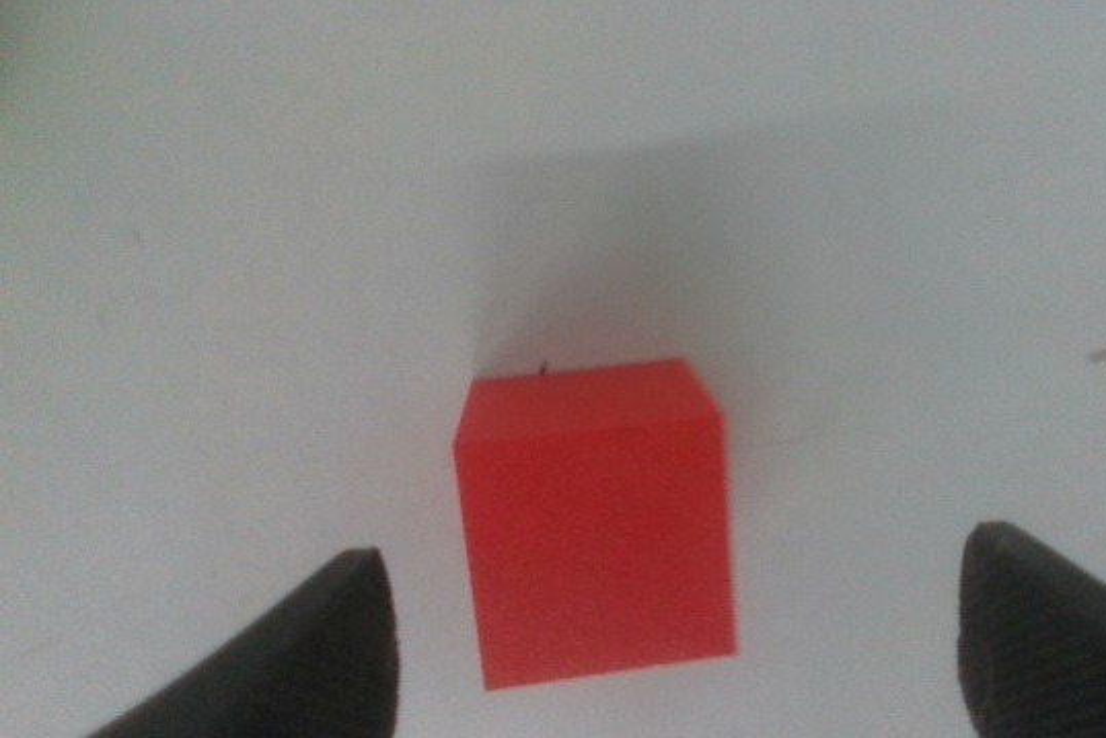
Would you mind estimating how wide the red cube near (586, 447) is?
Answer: 1.8 in.
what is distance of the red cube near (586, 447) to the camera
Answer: 6.3 in.
